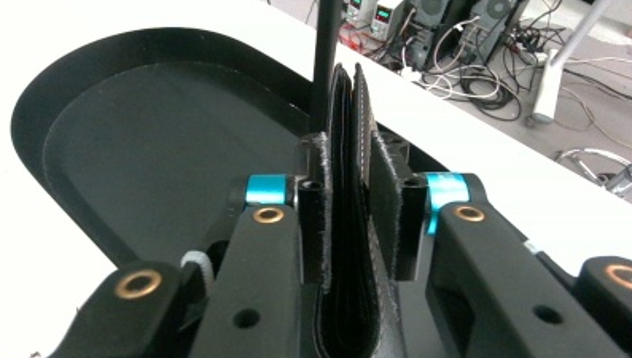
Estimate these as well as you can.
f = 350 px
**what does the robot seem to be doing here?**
gripping a black wallet

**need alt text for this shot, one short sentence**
A robot gripper holds a black leather wallet over a white table with a black tray.

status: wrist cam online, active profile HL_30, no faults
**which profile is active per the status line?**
HL_30

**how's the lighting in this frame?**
bright, white table looks washed out

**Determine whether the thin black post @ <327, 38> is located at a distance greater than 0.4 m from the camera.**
nope

